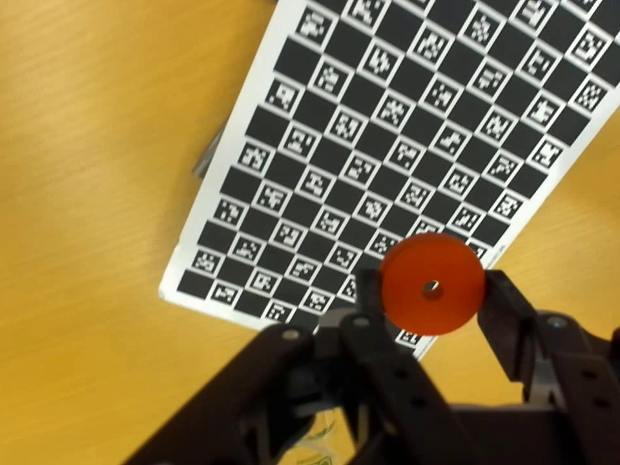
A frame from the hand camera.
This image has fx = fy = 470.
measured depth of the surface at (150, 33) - 269mm.
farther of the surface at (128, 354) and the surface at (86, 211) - The surface at (128, 354).
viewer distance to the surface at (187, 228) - 302mm.
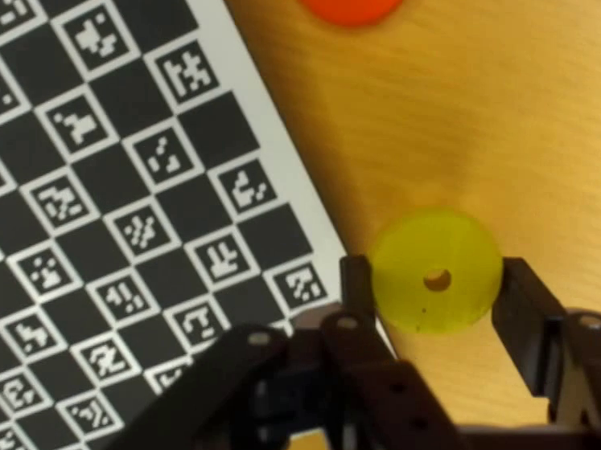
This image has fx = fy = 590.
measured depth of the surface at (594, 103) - 185mm.
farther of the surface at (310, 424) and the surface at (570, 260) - The surface at (570, 260).
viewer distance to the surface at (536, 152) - 192mm.
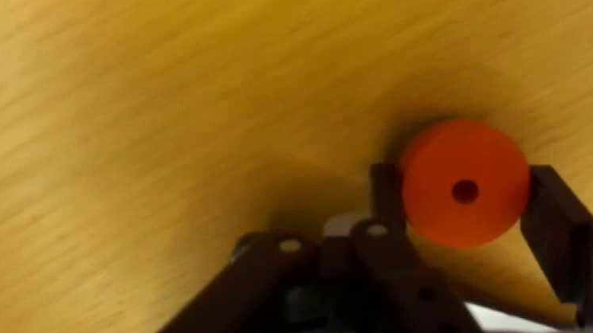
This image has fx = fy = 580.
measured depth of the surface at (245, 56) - 165mm.
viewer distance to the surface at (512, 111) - 166mm.
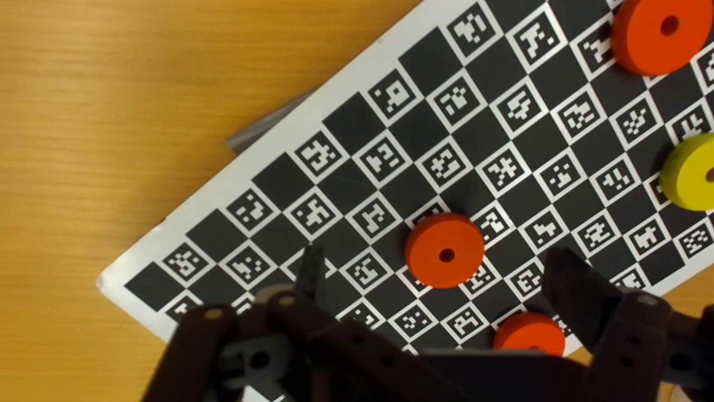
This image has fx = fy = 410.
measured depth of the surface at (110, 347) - 224mm.
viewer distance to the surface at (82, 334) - 221mm.
